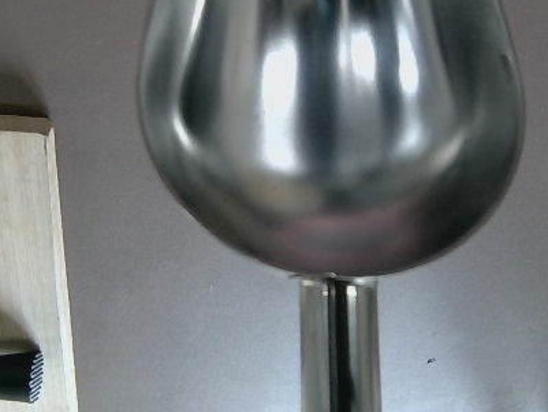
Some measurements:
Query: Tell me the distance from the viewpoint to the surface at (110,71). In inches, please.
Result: 12.7in
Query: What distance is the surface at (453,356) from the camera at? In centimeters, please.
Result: 50.5cm
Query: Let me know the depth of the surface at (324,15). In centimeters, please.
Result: 9.2cm
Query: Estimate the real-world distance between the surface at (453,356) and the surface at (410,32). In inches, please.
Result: 17.8in
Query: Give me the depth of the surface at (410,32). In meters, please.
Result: 0.095m
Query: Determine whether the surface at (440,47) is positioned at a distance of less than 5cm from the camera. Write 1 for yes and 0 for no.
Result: 0
